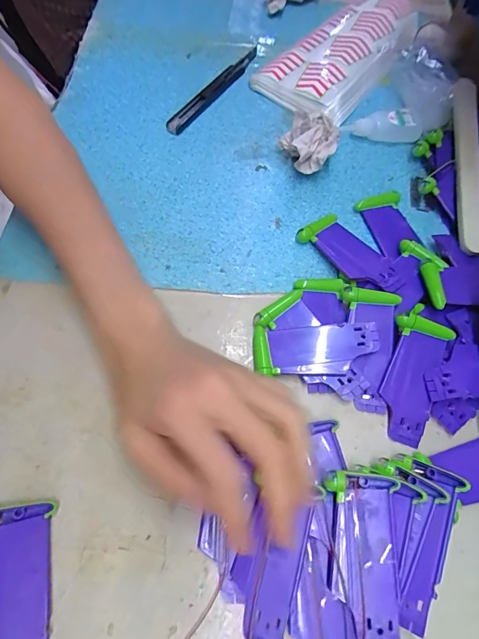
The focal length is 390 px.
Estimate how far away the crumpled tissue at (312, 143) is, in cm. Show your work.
Edge pixels: (331, 121), (294, 167)
Real size across the view ≈ 5.4 cm
Apparent size = √((331 - 294)² + (167 - 121)²) = 59 px
Distance from the camera = focal length · real size / apparent size = 390 · 5.4 / 59 = 35.7 cm
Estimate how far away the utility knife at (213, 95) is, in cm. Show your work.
Edge pixels: (167, 131), (257, 48)
Real size across the view ≈ 12.7 cm
Apparent size = √((257 - 167)² + (131 - 48)²) = 122 px
Distance from the camera = focal length · real size / apparent size = 390 · 12.7 / 122 = 40.6 cm
